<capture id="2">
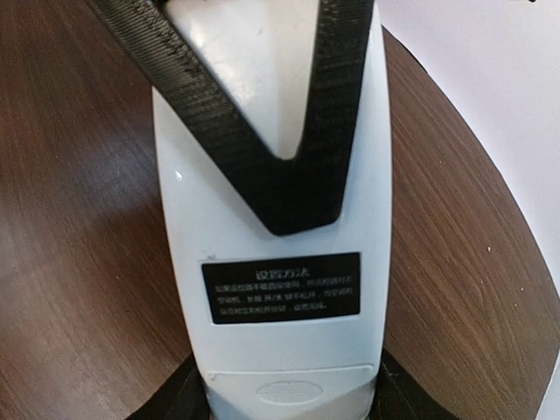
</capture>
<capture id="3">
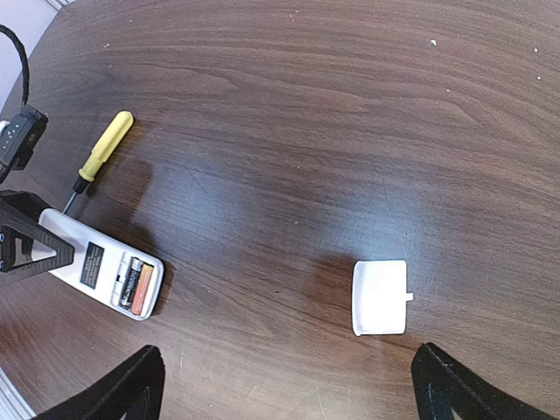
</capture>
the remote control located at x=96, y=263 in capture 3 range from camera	20.4 centimeters
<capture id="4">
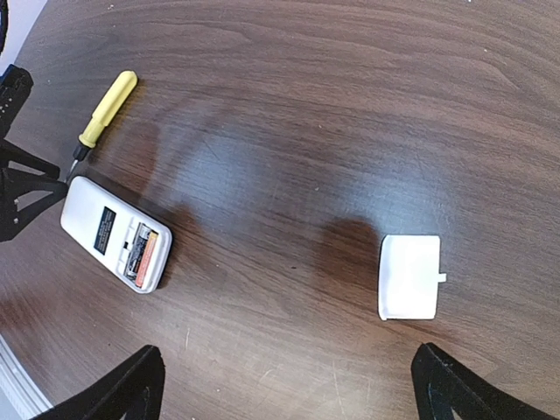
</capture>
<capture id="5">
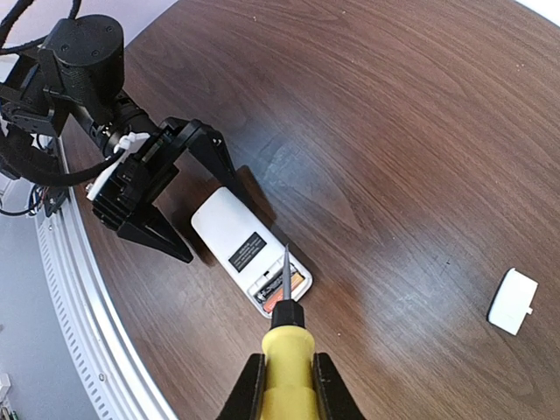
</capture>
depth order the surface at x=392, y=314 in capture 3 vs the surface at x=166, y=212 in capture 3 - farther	the surface at x=166, y=212 in capture 3
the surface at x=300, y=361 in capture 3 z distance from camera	18.6 centimeters
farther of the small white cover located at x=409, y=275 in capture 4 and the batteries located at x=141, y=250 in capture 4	the batteries
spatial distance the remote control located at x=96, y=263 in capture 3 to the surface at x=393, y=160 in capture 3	24.2 centimeters
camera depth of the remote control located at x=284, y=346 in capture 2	7.0 centimeters
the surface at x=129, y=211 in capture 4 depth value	20.4 centimeters
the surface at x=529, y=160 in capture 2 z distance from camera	38.4 centimeters
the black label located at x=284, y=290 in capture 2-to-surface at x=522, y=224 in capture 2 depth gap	33.7 centimeters
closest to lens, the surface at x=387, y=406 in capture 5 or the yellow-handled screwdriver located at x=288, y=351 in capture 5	the yellow-handled screwdriver located at x=288, y=351 in capture 5
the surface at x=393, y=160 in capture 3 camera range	20.1 centimeters
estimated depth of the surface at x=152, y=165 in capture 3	25.2 centimeters
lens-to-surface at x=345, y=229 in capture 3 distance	19.9 centimeters
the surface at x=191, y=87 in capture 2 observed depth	4.9 centimeters
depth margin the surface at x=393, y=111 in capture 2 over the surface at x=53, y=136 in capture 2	15.6 centimeters
